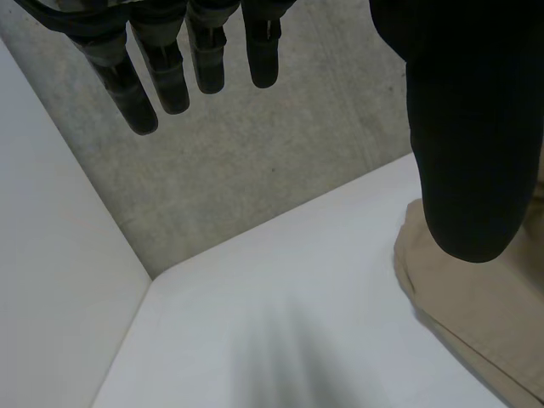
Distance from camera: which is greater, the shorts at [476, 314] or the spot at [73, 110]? spot at [73, 110]
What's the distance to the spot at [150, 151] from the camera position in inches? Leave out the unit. 27.6
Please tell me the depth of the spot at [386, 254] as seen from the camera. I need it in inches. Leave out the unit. 16.8
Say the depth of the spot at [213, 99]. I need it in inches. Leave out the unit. 27.1
